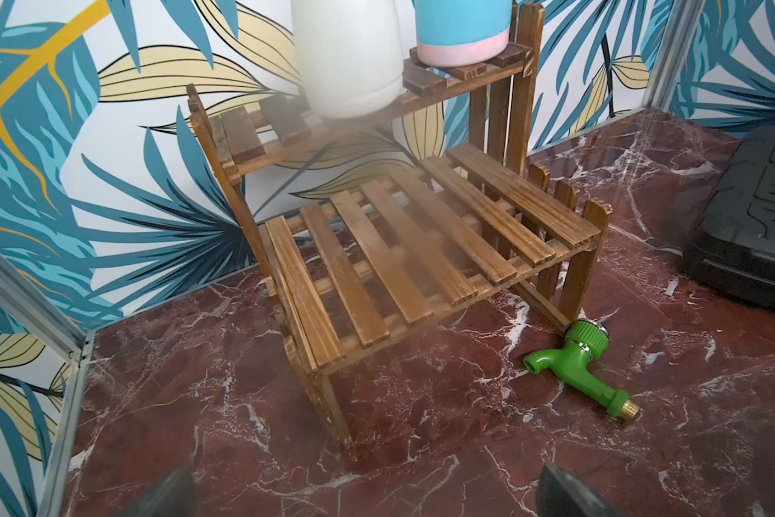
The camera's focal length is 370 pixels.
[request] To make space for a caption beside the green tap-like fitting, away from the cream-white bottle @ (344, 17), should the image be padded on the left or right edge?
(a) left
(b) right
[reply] b
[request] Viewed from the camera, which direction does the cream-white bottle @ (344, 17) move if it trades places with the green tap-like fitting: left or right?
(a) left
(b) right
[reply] b
